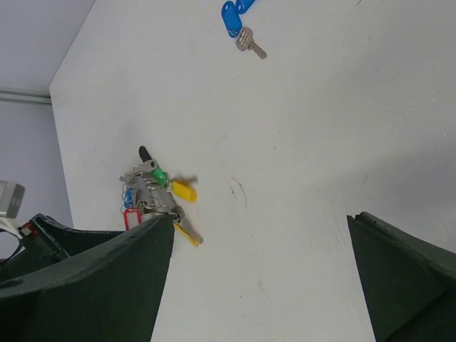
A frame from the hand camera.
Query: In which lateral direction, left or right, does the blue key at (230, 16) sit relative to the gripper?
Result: left
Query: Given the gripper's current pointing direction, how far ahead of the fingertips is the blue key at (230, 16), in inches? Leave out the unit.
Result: 12.3
